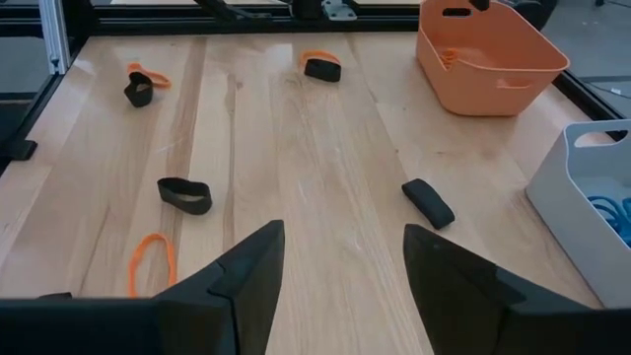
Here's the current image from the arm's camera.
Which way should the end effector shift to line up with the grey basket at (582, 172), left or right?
Right
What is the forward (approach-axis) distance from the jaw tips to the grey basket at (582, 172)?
About 24.1 cm
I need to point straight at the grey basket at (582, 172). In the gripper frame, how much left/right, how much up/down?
Right 28.5 cm; down 6.2 cm
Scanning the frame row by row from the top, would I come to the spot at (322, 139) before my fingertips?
Yes
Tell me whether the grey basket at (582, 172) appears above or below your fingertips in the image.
Above
